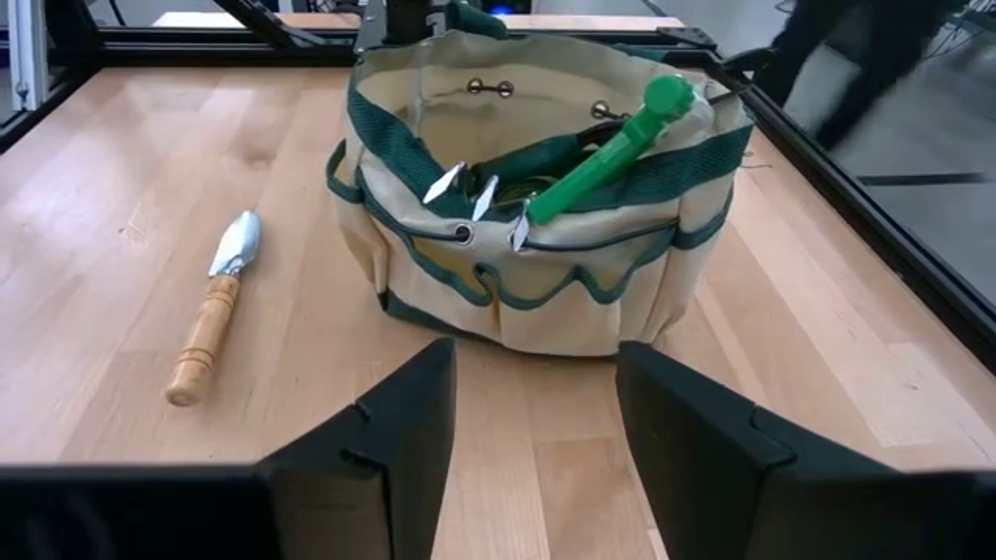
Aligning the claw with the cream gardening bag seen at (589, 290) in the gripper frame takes 3 cm to the right and 3 cm down.
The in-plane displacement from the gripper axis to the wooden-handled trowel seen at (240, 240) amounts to 19 cm to the left and 4 cm down.
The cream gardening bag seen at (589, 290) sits 13 cm from the gripper's fingertips.
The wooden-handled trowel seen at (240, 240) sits 30 cm from the gripper's fingertips.
